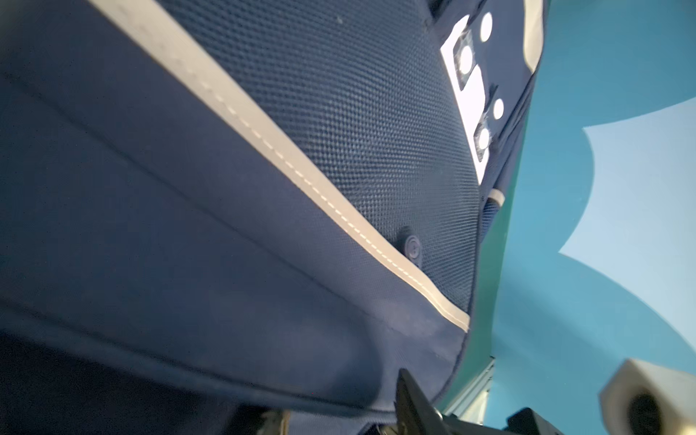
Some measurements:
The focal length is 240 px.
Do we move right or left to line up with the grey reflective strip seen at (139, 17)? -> left
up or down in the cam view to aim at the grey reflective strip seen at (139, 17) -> up
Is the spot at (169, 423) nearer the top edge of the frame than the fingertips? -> no
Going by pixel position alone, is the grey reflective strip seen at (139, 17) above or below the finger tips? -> above
